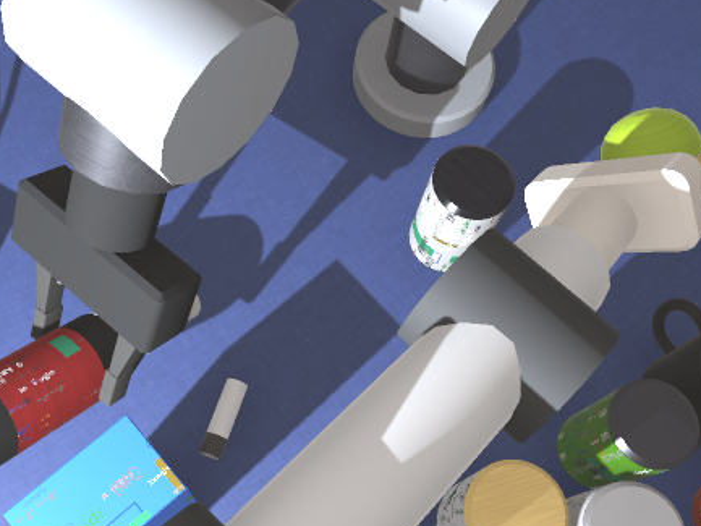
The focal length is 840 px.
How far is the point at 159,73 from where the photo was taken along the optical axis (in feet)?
1.252

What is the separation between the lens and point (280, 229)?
77.1cm

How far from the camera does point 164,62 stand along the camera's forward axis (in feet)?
1.251

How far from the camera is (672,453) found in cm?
60.3

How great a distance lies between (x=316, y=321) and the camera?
74.2 cm

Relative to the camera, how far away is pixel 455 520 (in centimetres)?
61.5

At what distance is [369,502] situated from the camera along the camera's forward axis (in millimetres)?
352

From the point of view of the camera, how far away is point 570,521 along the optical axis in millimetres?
619

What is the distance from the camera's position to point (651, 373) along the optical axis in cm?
73.2
